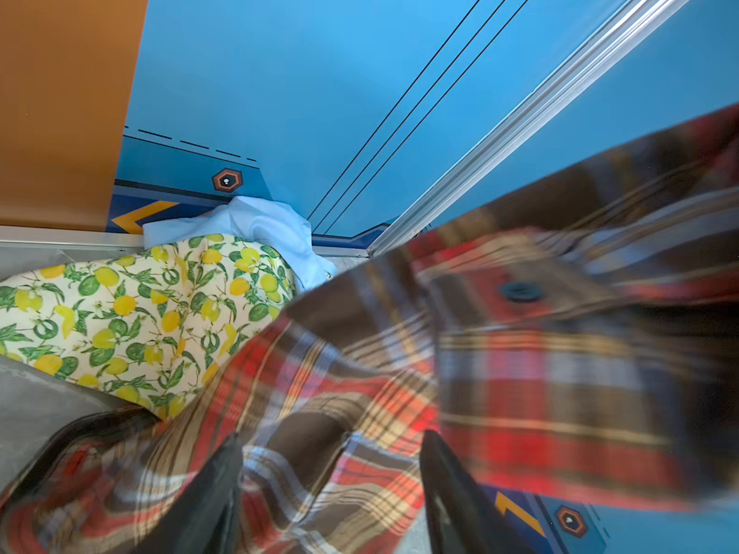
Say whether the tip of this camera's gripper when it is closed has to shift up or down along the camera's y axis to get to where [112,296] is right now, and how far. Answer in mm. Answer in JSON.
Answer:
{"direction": "up", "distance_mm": 28}

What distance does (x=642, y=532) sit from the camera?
0.535 metres

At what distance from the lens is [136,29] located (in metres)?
0.252

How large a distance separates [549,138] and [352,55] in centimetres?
42.3

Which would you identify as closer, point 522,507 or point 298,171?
point 298,171

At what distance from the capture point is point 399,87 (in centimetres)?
44.9

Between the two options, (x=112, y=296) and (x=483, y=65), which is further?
(x=483, y=65)

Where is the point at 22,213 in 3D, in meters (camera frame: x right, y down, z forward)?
(-0.424, -0.072, 0.331)

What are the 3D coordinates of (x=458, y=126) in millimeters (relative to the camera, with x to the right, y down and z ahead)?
(161, -261, 590)

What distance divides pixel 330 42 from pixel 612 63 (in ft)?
1.613

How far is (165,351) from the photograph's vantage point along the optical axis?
0.337 m

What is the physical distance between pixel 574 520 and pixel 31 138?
0.921 metres

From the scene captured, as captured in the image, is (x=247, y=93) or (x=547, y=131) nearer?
(x=247, y=93)

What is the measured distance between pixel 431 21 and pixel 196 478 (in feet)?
1.580

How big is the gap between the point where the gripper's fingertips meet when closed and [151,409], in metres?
0.322

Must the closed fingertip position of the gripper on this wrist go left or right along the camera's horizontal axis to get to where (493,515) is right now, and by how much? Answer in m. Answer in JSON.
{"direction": "right", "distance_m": 0.036}

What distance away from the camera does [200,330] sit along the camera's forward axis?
0.317 m

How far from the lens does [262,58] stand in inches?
12.82

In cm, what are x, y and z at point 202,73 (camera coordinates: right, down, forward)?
(-17.8, -20.2, 30.7)

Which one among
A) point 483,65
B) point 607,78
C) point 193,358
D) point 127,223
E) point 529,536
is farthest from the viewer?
point 529,536

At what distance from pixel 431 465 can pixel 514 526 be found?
73.4cm

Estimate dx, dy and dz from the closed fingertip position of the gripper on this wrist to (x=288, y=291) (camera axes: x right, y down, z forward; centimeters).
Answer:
(-9.7, -3.3, 30.5)

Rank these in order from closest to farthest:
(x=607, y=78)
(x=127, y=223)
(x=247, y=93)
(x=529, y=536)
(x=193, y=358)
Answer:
(x=193, y=358) → (x=247, y=93) → (x=127, y=223) → (x=607, y=78) → (x=529, y=536)

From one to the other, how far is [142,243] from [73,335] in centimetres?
15.6

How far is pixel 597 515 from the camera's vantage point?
56.6 cm

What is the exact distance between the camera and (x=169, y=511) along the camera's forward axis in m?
0.061

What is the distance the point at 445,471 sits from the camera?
78 millimetres
